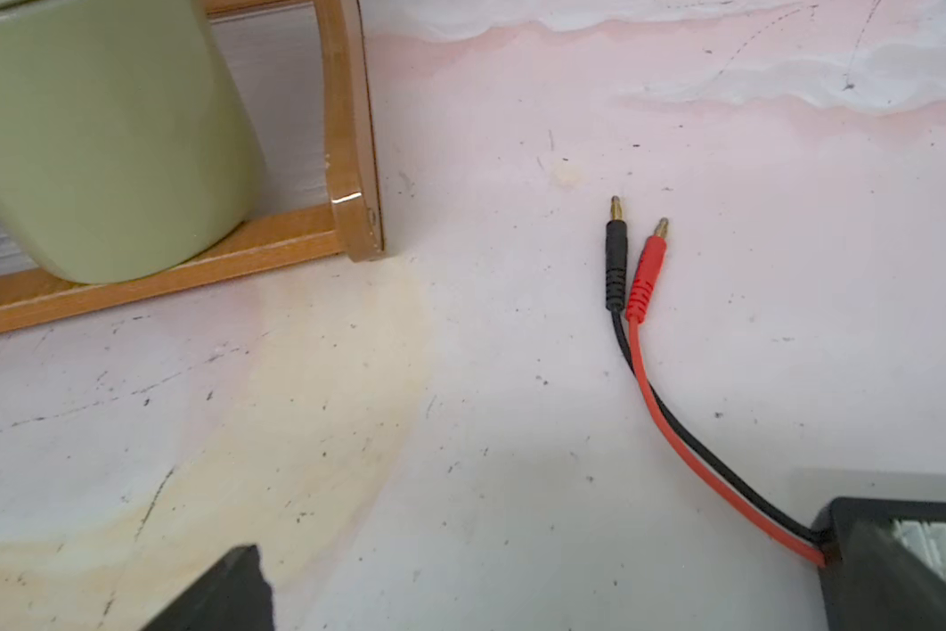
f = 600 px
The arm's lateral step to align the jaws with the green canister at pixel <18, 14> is one hundred twenty-six millimetres to the left.
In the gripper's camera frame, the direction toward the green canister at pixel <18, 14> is up.
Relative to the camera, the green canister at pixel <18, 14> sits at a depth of one hundred forty millimetres.
